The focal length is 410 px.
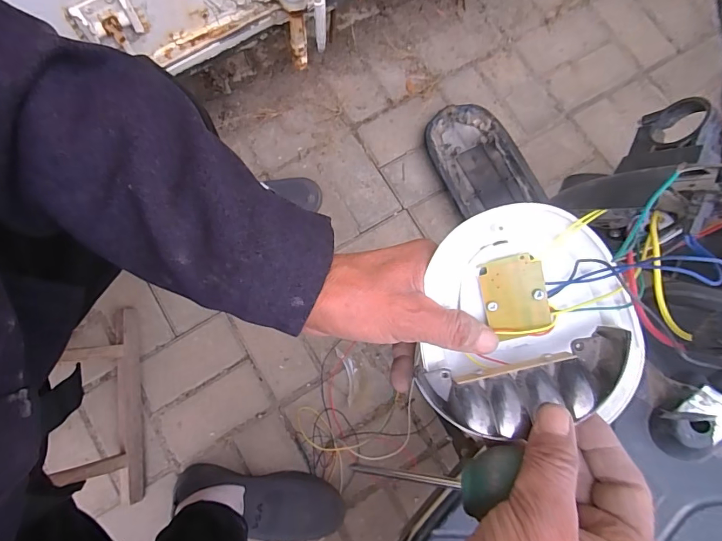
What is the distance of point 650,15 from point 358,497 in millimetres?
1176

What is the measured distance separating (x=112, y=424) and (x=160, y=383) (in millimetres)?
110

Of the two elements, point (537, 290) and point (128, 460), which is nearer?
point (537, 290)

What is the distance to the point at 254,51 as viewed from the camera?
87.2 centimetres

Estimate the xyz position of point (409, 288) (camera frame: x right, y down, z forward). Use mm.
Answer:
(26, 10, 241)

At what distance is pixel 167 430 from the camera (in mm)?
711

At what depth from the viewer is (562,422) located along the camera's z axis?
22.3cm

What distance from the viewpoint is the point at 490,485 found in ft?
0.721

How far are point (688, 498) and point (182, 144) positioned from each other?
1.945 feet

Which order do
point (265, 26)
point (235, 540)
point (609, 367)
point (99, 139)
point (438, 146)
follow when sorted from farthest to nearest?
point (438, 146) → point (265, 26) → point (235, 540) → point (609, 367) → point (99, 139)

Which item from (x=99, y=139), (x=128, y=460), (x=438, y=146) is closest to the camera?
(x=99, y=139)

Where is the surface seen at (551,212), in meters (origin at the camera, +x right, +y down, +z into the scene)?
(0.100, -0.031, 0.230)

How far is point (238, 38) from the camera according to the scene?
1.817ft

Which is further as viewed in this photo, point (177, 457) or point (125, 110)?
point (177, 457)

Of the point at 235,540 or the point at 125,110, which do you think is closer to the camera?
the point at 125,110

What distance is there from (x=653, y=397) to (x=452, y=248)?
0.417 meters

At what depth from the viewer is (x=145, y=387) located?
718 mm

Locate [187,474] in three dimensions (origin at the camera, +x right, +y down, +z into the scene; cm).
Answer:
(-30.1, 35.2, 68.2)

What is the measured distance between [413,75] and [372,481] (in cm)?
80.6

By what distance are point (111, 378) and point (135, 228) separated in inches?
24.85

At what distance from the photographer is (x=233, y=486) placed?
2.057 feet

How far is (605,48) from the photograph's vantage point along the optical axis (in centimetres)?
94.1

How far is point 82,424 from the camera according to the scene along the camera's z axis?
2.309 ft
